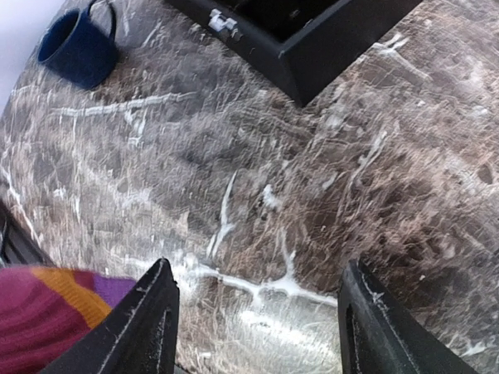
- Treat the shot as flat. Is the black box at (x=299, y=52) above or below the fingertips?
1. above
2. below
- 1
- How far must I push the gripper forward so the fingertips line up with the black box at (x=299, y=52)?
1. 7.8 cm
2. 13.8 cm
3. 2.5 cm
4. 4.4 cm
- 2
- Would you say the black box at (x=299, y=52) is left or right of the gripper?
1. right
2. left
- 1
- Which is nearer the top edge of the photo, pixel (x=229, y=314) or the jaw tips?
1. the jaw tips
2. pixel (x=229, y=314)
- 1
